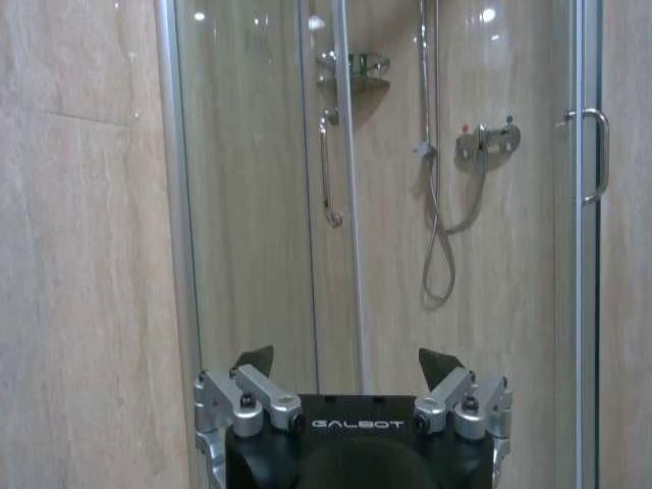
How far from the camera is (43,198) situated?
0.61 meters

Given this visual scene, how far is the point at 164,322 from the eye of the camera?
2.581 feet

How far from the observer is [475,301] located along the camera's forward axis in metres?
1.24

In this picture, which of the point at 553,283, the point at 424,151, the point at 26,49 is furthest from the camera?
the point at 424,151

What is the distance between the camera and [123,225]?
0.72 meters

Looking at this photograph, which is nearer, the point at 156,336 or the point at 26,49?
the point at 26,49

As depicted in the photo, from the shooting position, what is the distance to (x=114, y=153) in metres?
0.71

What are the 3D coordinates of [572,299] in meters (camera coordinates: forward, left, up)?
(0.726, -0.535, -0.084)

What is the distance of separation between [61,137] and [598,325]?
1.17 m

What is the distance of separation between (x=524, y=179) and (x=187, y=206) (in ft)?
3.56

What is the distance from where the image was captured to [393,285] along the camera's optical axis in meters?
1.39

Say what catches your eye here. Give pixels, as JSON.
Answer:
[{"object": "glass shower door", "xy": [255, 204]}]

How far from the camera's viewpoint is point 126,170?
2.380ft

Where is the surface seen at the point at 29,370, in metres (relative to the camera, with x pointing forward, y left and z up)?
(0.585, 0.530, -0.162)

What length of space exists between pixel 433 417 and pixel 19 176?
75.2cm

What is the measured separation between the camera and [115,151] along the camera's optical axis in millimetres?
709

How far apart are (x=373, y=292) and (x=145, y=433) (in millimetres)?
936
